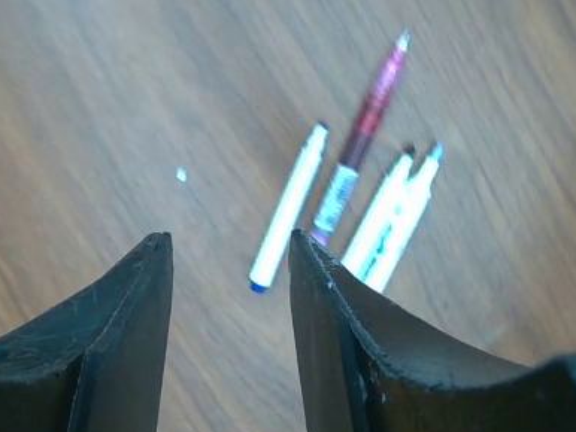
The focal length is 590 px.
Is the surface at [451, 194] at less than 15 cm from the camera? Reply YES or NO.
NO.
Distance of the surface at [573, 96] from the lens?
Somewhere near 26.5 cm.
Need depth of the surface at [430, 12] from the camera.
It's about 25.9 cm away.
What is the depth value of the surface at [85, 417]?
That's 6.5 cm.
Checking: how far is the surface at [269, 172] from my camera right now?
The depth is 27.6 cm.
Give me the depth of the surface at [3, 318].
The surface at [3, 318] sits about 29.6 cm away.
